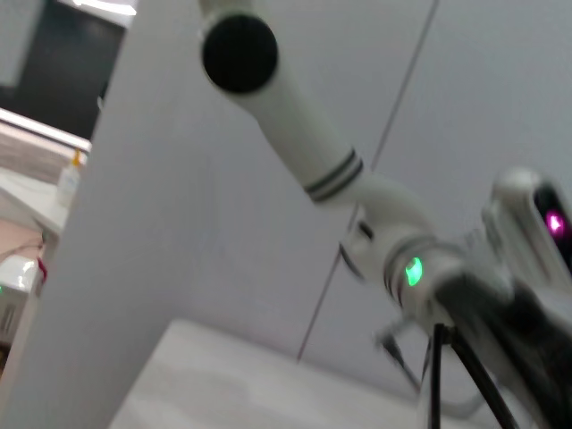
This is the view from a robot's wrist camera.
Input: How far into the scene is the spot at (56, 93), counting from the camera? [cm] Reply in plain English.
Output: 341.4cm, roughly.
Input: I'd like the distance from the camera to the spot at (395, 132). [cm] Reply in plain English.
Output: About 77.3cm.
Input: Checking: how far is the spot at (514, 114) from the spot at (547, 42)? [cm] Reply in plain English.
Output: Looks like 10.9cm.
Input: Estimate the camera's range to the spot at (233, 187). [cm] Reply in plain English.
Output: The camera is 77.1cm from the spot at (233, 187).
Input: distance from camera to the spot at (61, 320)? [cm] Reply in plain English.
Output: Approximately 78.5cm.
